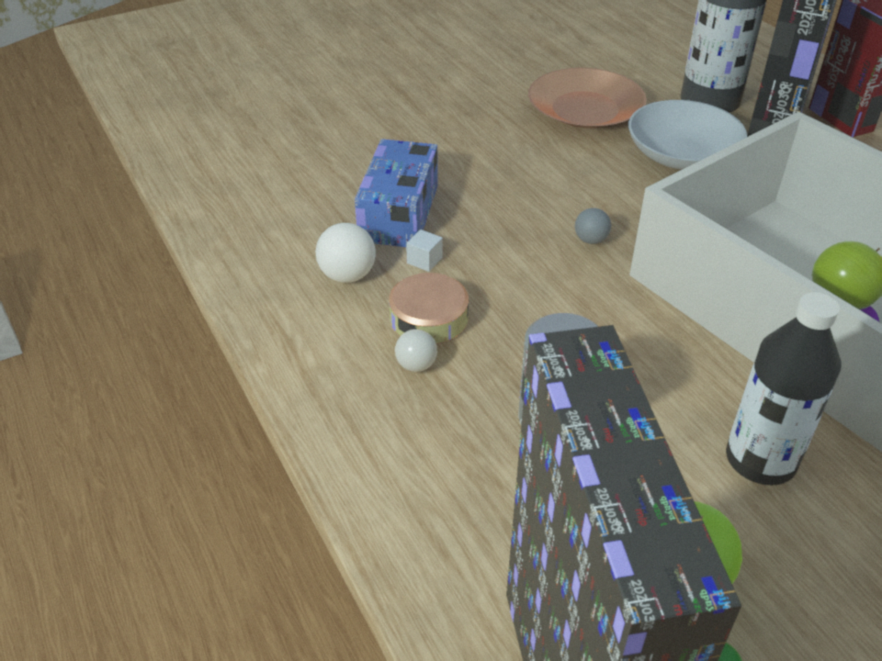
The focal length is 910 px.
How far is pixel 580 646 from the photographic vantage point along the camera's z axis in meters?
0.512

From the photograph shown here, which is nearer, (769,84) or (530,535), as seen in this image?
(530,535)

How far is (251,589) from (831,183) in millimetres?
1040

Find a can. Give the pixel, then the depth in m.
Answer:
[429, 306], 0.956 m

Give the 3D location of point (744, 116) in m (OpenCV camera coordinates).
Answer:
(0.435, -0.307, 1.304)

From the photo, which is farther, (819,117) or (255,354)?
(819,117)

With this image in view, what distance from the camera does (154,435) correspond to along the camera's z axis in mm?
1696

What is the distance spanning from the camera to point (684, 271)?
0.969 meters

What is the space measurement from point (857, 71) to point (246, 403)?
118.0 cm

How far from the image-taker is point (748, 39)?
1.235m

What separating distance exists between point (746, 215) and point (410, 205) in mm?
418

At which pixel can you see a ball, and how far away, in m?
(415, 350), 0.905 m

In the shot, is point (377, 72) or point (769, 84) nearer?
point (769, 84)

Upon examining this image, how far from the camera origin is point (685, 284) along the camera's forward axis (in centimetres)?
97.7

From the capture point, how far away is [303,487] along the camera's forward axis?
82.9 centimetres

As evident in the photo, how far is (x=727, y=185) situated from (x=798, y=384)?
1.231 ft

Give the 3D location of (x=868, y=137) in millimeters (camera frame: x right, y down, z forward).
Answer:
(592, -268, 1262)

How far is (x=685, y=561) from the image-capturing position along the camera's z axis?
0.431m

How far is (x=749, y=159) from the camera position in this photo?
1.045 meters
